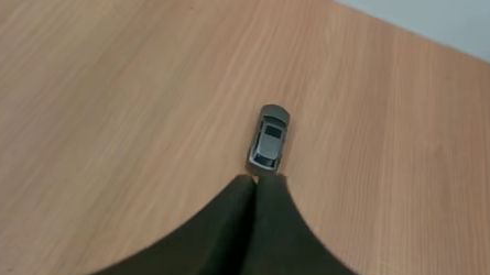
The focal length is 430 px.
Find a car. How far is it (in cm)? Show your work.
Pixel: (274, 119)
Edge pixels: (255, 134), (283, 142)
Apparent size = √((283 − 255)² + (142 − 134)²) = 29 px
True size ≈ 2.4 cm
Depth = focal length × true size / apparent size = 430 × 2.4 / 29 = 35.6 cm
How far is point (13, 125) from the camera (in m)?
0.307
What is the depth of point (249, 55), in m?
0.423
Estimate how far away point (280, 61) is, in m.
0.431
